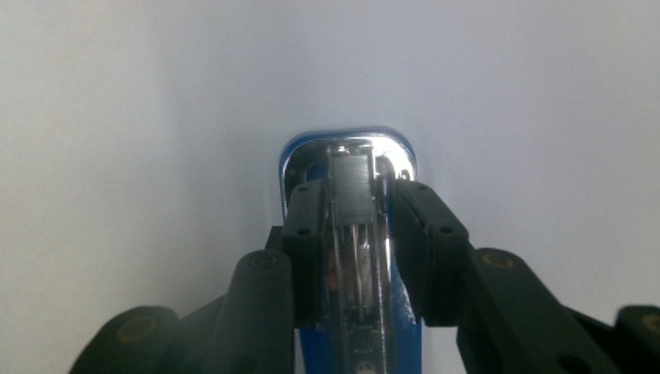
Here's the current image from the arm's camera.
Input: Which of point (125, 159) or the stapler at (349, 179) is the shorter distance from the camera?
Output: Depth-wise, of point (125, 159) and the stapler at (349, 179), the nearer is the stapler at (349, 179).
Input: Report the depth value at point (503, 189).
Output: From the viewpoint of this photo, point (503, 189) is 14.9 cm away.
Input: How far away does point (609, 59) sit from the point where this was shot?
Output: From where the picture was taken, point (609, 59) is about 14.3 cm away.
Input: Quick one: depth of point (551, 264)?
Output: The distance between the lens and point (551, 264) is 15.1 cm.
